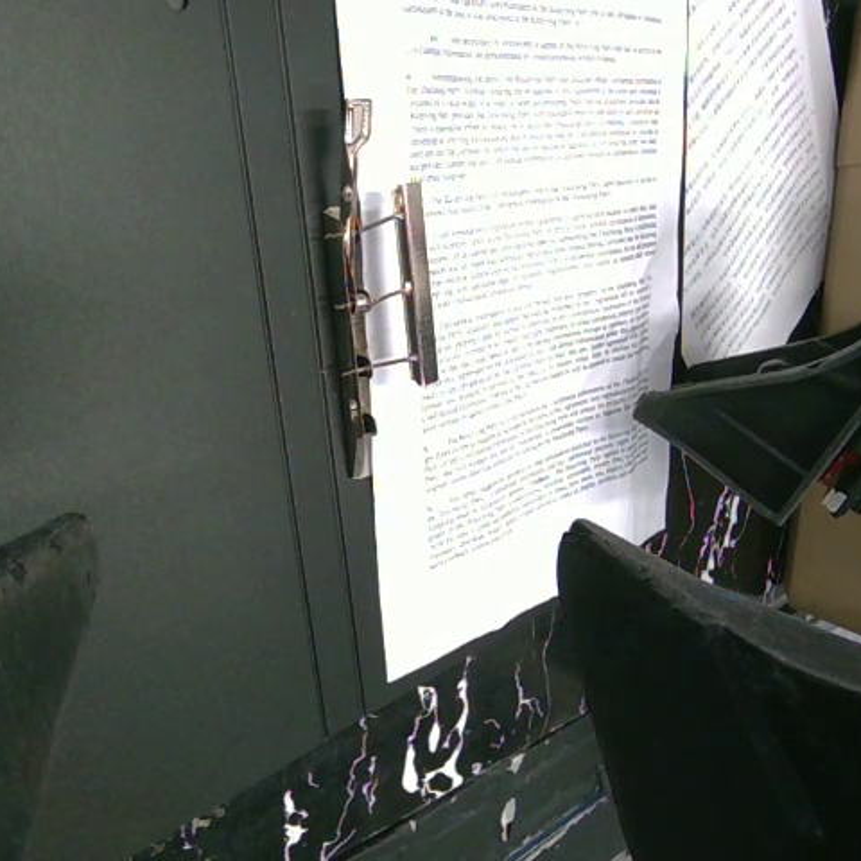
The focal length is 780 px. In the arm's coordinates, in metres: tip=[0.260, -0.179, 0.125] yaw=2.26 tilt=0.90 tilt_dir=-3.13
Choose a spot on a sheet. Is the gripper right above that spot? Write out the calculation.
Sheet: at (522, 90)
Spot straight below the gripper: (107, 435)
Offset right in the picture ~ 0.176 m
Offset up in the picture ~ 0.119 m
Picture right, in the arm's axes = (cos(yaw), sin(yaw)) = (cos(2.26), sin(2.26)) = (-0.636, 0.772)
Picture up, in the arm's axes = (-sin(yaw), cos(yaw)) = (-0.772, -0.636)
Move = offset right * picture right + offset up * picture up = 0.176 * (-0.636, 0.772) + 0.119 * (-0.772, -0.636) = (-0.204, 0.060) m
New position = tip + move = (0.260, -0.179) + (-0.204, 0.060) = (0.056, -0.119) m
Length of the move = sqrt((-0.204)**2 + 0.060**2) = 0.213 m
Lined up (within 0.02 m)? 0.213 >= 0.02, so no
